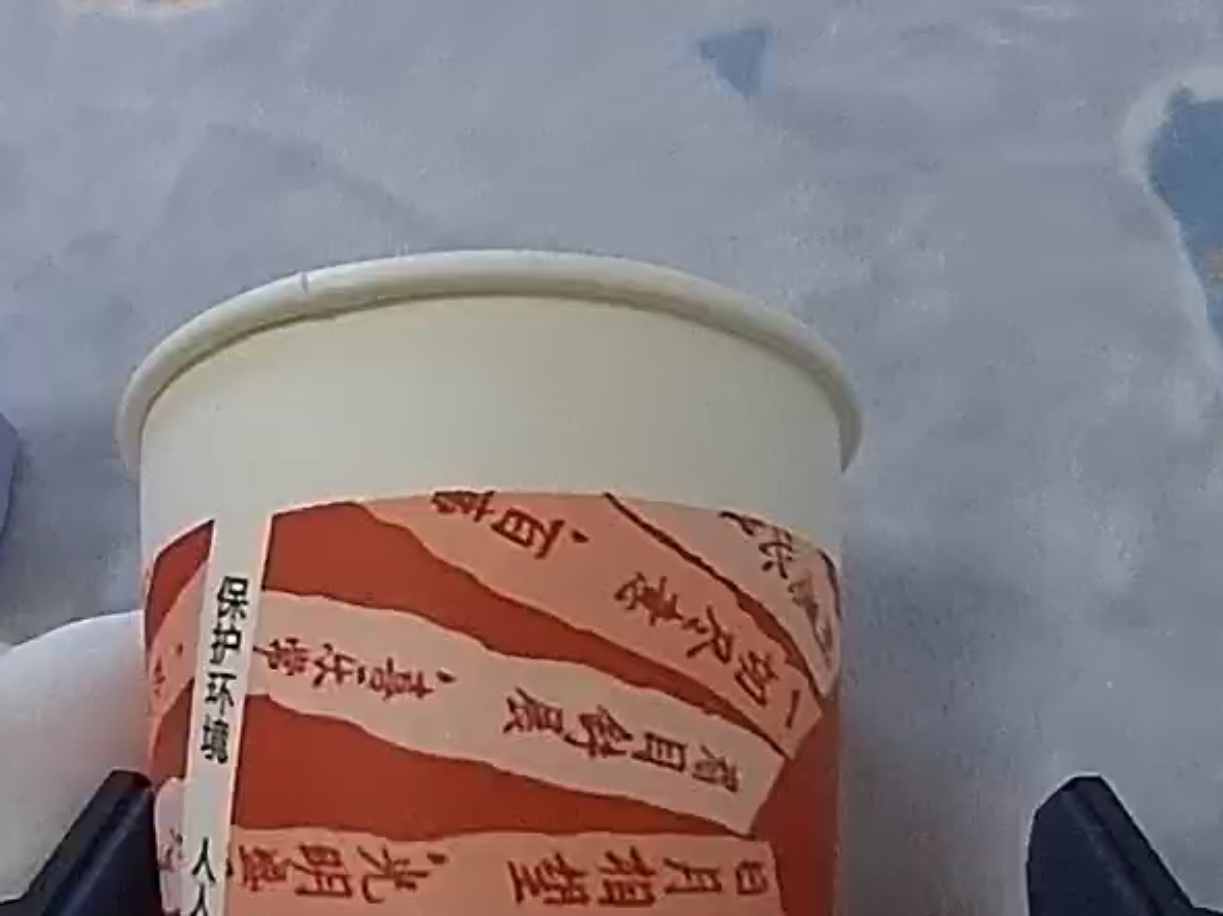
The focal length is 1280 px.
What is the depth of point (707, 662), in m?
0.092
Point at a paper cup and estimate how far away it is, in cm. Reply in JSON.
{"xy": [488, 539], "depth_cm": 8.9}
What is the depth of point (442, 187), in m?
0.191
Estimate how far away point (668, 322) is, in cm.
9.9
